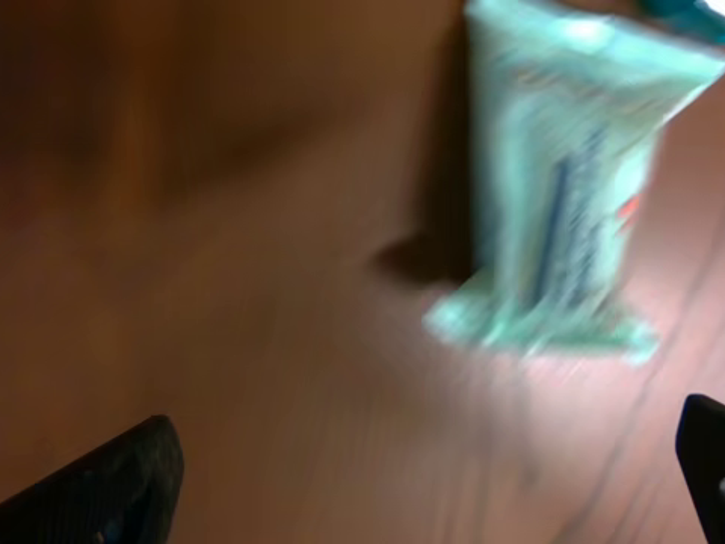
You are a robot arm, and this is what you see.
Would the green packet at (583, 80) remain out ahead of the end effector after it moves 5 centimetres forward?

yes

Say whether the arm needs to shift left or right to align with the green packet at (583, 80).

right

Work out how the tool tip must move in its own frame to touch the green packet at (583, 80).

right: 5.5 centimetres, up: 6.1 centimetres, forward: 10.2 centimetres

